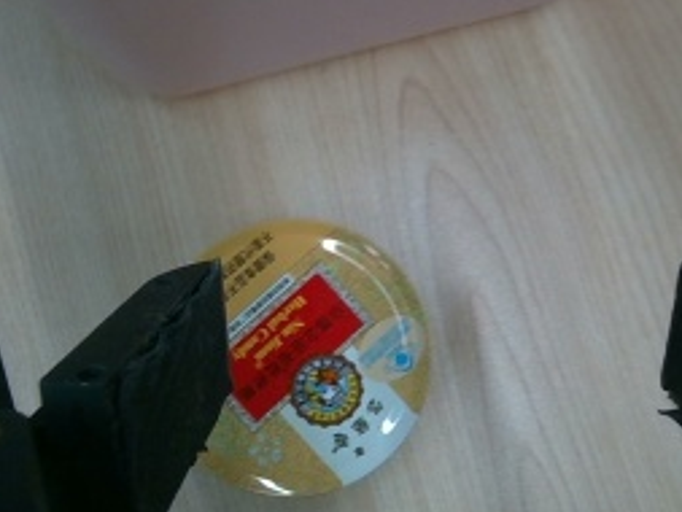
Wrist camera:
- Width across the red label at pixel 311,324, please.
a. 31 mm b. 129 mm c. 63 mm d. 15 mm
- d. 15 mm
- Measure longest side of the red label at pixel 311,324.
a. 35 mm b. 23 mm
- a. 35 mm
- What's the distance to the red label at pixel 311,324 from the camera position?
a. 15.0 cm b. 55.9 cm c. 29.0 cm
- a. 15.0 cm
